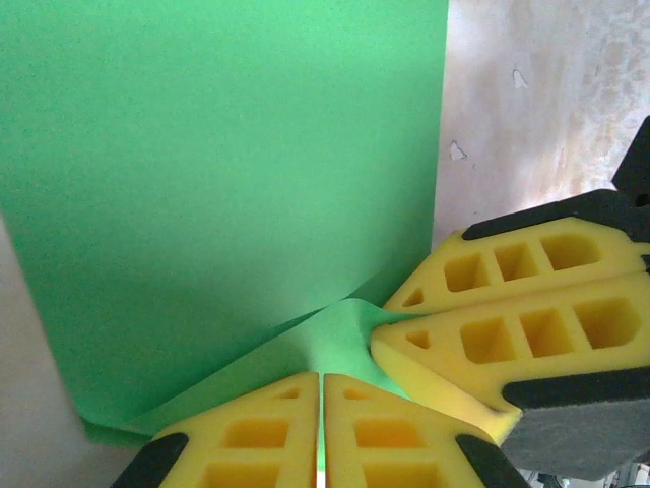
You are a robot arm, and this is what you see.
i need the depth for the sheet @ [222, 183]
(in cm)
7.0
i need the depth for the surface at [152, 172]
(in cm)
6.1
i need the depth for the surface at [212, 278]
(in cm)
7.1
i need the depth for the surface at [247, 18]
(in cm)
6.8
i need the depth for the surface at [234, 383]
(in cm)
7.7
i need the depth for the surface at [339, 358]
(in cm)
9.8
